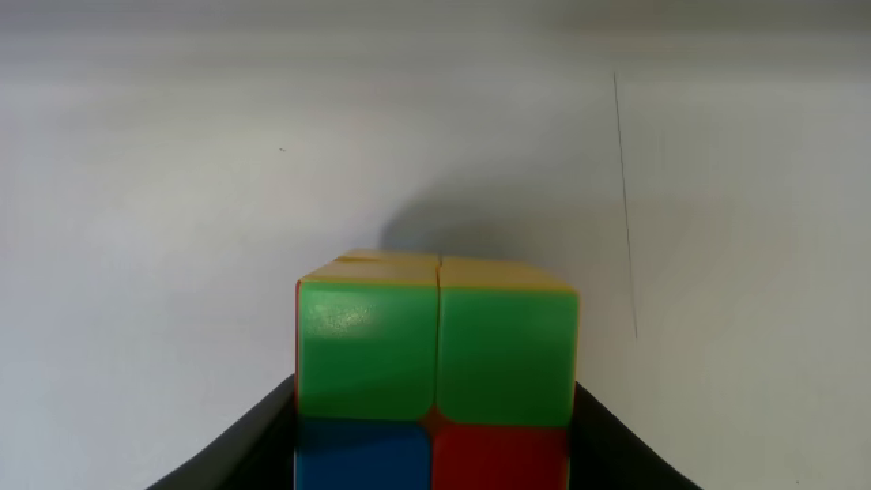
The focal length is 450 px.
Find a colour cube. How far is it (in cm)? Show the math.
Position in the image: (437, 335)
Edges: (297, 370), (573, 370)
Size in the image = 573 - 297 = 276 px
Actual size ≈ 4.8 cm
Depth = focal length · actual size / size in the image = 450 · 4.8 / 276 = 7.8 cm
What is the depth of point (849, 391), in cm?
14.5
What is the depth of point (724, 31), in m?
0.172
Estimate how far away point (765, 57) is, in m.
0.171
